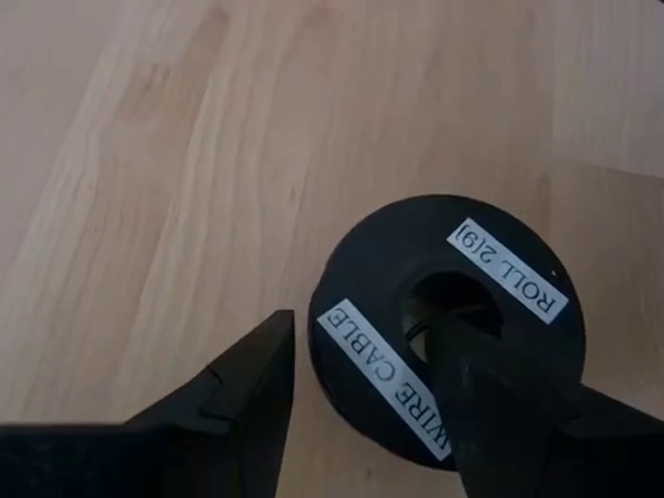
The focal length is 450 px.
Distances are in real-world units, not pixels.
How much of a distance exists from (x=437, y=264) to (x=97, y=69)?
14.4cm

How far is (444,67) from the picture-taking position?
176 mm

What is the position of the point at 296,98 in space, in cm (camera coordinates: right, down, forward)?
(-1.3, -5.6, 16.7)

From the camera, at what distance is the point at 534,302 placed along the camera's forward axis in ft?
0.381

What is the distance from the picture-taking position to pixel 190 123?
0.527 feet

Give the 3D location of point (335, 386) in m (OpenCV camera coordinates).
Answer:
(0.001, 0.033, 0.106)

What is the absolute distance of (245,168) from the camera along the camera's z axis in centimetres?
15.7

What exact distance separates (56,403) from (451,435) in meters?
0.113

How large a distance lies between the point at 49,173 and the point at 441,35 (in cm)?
15.7

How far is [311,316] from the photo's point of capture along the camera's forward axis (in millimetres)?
112

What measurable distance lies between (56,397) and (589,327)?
168 millimetres

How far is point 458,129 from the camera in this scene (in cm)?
16.7

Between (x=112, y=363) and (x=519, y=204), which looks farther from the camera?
(x=519, y=204)

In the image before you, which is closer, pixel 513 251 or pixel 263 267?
pixel 513 251

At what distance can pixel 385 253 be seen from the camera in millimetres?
118

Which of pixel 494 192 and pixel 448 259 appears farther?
pixel 494 192

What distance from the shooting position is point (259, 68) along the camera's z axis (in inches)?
6.70

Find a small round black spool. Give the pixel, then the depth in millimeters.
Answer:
[378, 264], 117 millimeters
